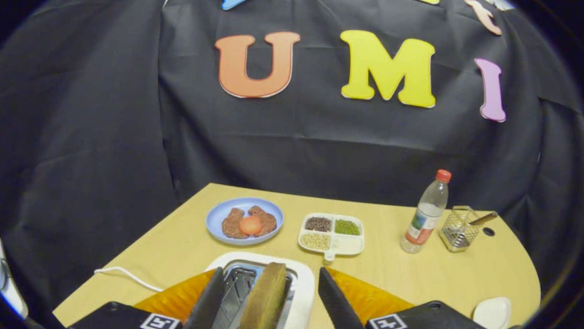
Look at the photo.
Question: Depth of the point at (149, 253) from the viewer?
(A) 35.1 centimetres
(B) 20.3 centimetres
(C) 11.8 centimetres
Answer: A

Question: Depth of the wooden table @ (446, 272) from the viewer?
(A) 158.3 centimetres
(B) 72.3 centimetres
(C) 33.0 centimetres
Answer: C

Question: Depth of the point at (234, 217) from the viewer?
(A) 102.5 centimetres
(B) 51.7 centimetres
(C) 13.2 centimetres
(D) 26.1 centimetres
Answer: B

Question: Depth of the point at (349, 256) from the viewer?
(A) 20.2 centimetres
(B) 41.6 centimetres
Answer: B

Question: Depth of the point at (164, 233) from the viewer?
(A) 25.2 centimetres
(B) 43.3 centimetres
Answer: B

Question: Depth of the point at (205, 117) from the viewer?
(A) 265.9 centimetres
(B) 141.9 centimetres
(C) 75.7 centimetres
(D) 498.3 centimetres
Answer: C

